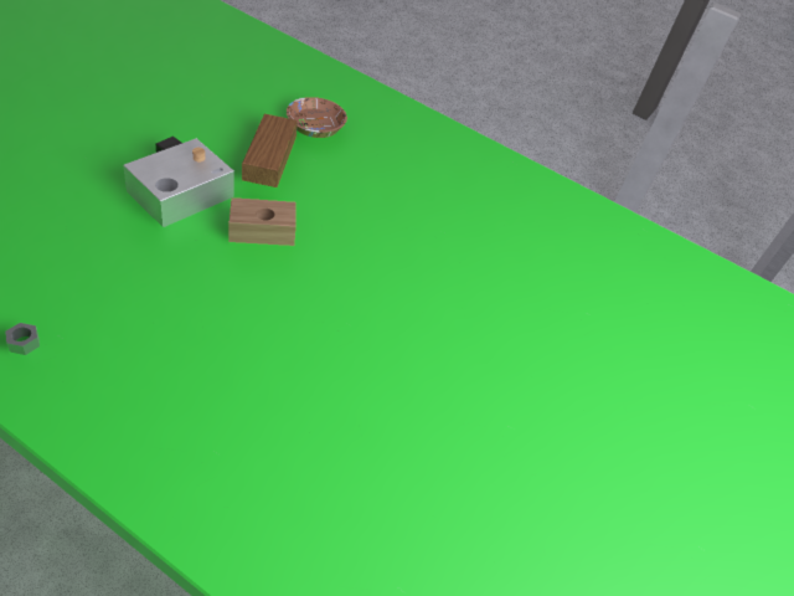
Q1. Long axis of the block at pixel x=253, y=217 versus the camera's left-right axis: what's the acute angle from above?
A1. 5 deg

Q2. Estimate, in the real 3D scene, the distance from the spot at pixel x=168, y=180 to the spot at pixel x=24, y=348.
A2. 24.9 cm

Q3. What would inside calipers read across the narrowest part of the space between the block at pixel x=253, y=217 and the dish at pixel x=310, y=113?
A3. 16.5 cm

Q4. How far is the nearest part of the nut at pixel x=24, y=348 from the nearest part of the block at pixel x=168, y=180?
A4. 18.7 cm

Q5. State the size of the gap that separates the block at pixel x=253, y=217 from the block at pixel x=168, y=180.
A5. 2.8 cm

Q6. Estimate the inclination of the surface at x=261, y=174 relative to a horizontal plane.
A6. 89 deg

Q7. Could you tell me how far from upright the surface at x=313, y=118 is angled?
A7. 90 deg

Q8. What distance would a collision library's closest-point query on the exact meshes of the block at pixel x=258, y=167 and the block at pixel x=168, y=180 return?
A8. 2.6 cm

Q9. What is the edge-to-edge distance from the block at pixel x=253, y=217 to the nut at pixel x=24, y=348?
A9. 22.2 cm

